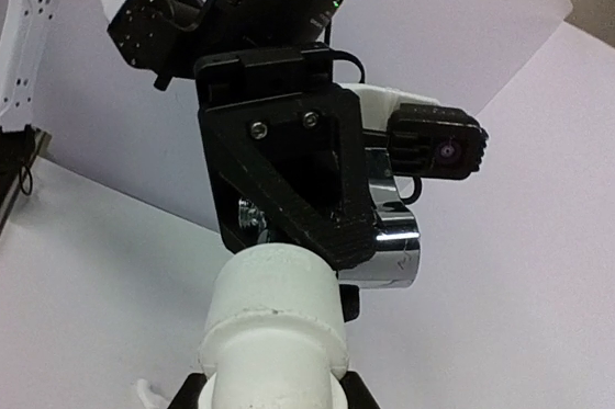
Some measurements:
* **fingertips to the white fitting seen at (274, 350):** 1 in.
